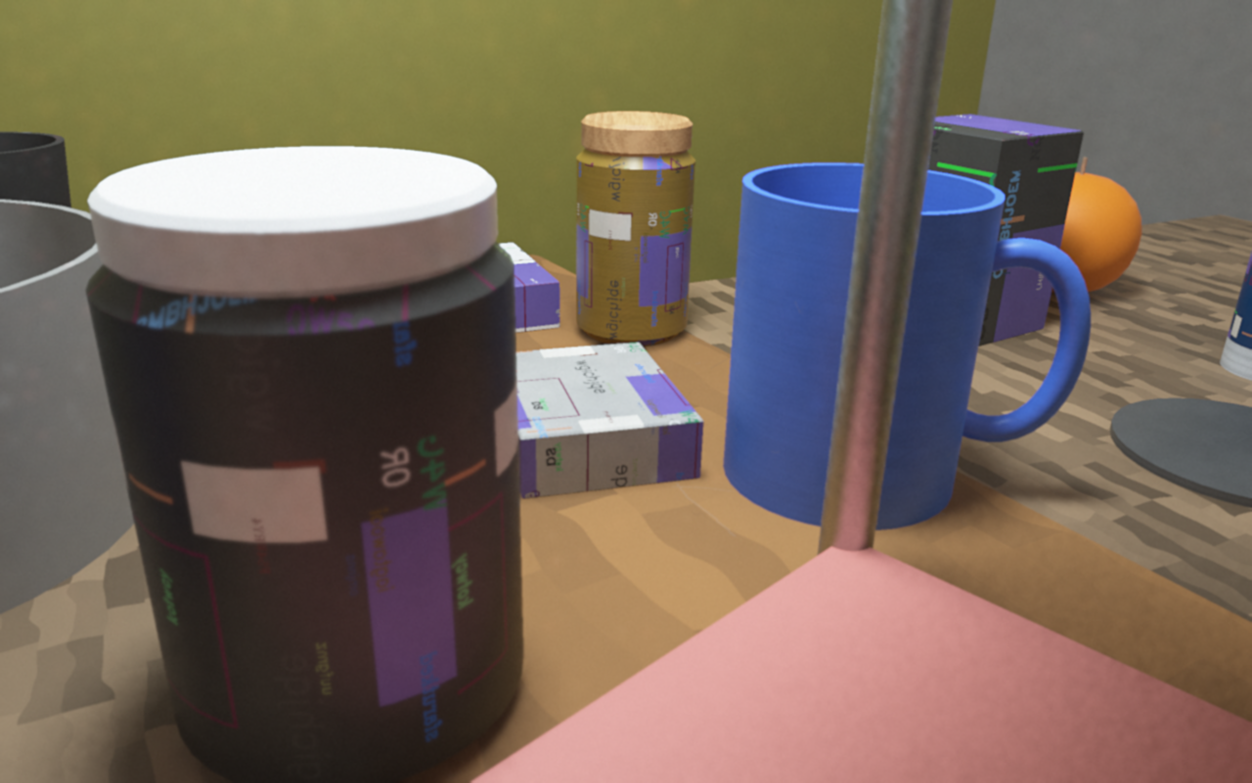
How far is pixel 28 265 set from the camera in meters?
0.373

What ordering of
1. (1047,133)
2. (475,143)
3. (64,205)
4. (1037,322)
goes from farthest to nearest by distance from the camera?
(475,143) > (1037,322) > (1047,133) > (64,205)

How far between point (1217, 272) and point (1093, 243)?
0.169 meters

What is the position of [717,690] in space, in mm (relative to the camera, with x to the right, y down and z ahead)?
(23, 74, 237)

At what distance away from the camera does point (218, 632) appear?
0.662 feet

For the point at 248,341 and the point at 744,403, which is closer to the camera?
the point at 248,341

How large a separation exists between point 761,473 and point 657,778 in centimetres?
15.4

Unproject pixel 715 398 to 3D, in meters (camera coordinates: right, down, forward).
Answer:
(0.042, 0.003, 0.444)

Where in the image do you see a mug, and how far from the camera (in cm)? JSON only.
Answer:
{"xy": [936, 349], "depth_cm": 31.6}

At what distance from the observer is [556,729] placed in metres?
0.224

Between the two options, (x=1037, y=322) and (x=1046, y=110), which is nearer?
(x=1037, y=322)

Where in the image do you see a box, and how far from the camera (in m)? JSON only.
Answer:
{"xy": [602, 422], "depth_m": 0.356}

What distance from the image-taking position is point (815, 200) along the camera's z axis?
37.7 centimetres

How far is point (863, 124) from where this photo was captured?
101.5 cm

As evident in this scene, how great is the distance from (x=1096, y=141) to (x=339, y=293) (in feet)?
10.809

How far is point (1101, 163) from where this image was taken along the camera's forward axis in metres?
3.011

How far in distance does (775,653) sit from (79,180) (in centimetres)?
67.7

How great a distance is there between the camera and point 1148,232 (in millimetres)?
775

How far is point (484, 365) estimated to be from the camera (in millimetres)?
203
